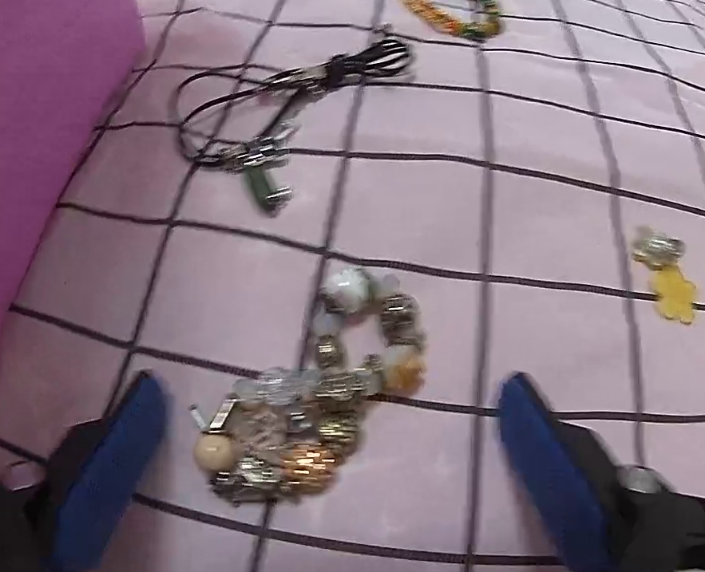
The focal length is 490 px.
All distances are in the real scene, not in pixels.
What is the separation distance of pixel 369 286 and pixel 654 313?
0.288ft

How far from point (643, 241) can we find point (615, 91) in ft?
0.26

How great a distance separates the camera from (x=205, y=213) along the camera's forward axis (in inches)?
5.51

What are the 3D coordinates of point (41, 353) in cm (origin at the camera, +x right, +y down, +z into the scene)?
(-8.4, 2.0, 11.4)

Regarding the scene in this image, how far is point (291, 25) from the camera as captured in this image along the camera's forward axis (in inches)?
7.59

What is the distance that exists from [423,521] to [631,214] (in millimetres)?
118

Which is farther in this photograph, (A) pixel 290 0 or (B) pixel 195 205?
(A) pixel 290 0

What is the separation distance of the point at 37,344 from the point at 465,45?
19.7cm

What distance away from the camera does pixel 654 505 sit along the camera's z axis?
66 mm

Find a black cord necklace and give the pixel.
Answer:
(268, 112)

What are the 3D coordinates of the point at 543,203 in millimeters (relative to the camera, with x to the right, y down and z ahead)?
(61, -25, 147)

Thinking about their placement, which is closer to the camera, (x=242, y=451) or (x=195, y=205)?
(x=242, y=451)

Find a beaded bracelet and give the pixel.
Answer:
(322, 408)

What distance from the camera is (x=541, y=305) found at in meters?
0.13

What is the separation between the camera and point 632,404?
0.377ft

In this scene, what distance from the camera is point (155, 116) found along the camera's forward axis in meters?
0.16

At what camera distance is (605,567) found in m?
0.06

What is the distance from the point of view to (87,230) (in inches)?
5.30

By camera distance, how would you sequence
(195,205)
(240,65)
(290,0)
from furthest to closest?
(290,0) → (240,65) → (195,205)
